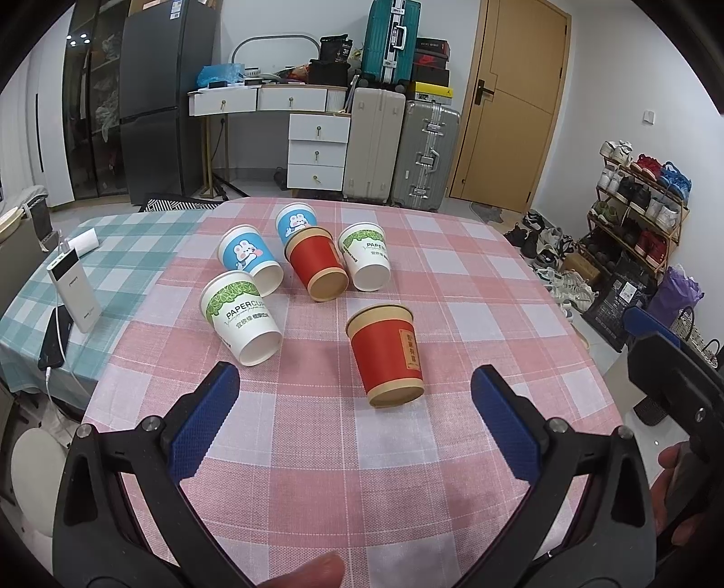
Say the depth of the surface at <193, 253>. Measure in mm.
roughly 419 millimetres
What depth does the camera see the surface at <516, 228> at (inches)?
roughly 66 inches
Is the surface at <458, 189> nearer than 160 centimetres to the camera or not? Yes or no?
no
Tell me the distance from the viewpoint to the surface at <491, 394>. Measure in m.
roughly 0.09 metres
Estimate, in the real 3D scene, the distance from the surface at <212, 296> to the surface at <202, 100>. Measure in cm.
roughly 157 centimetres
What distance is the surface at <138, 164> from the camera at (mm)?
roughly 1290 millimetres
